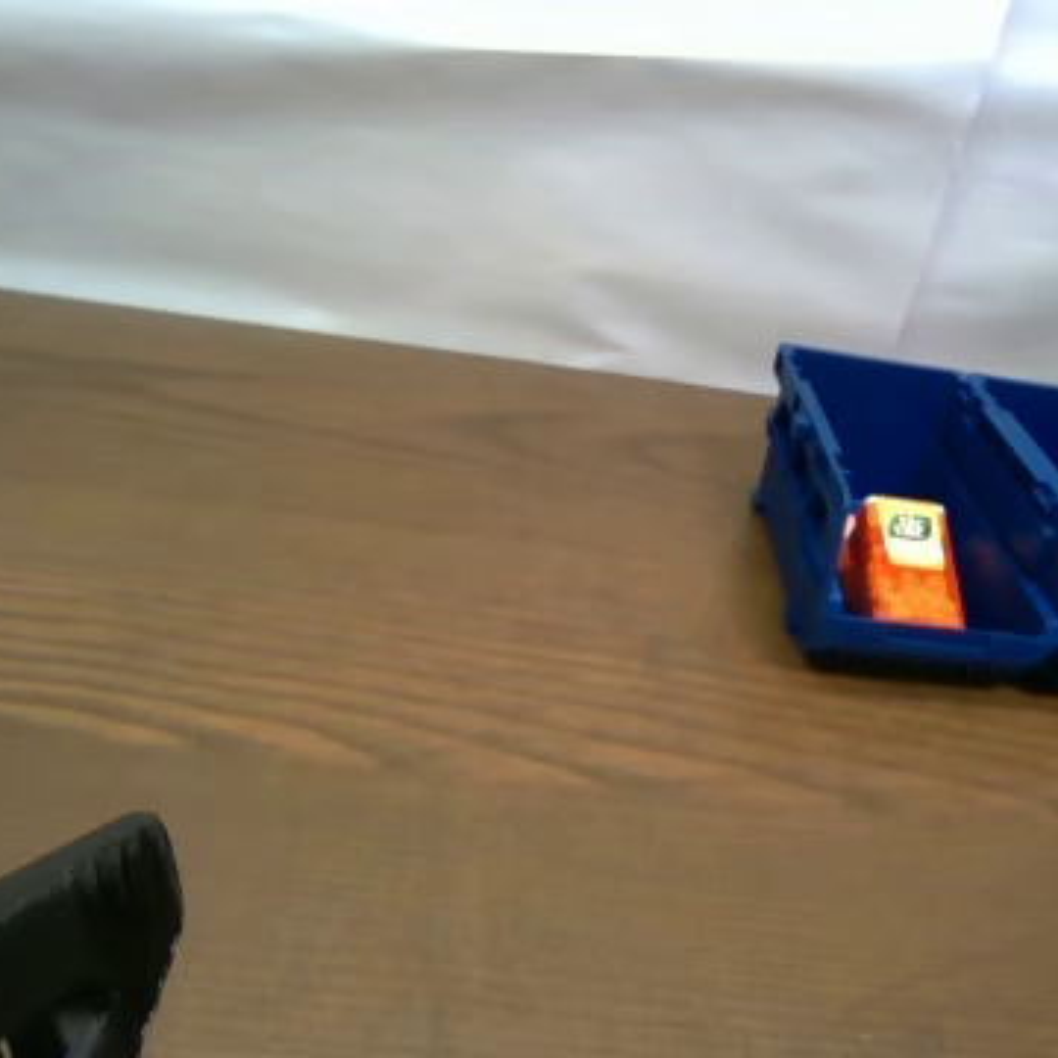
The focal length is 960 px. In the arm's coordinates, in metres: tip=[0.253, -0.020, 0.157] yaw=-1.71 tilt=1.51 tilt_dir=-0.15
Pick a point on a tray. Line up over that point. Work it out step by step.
Tray: at (830, 512)
Where the gripper would land: below the image
Gap right in the image ≈ 0.084 m
Gap up in the image ≈ 0.265 m
Image right, in the arm's axes = (cos(yaw), sin(yaw)) = (cos(-1.71), sin(-1.71)) = (-0.139, -0.990)
Image up, in the arm's axes = (-sin(yaw), cos(yaw)) = (0.990, -0.139)
Move = gap right * image right + gap up * image up = 0.084 * (-0.139, -0.990) + 0.265 * (0.990, -0.139) = (0.251, -0.120) m
Target = tip + move = (0.253, -0.020) + (0.251, -0.120) = (0.504, -0.140) m
Distance to move = sqrt(0.251^2 + (-0.120)^2) = 0.278 m
Lined up before moving (within 0.02 m)? 0.278 >= 0.02, so no
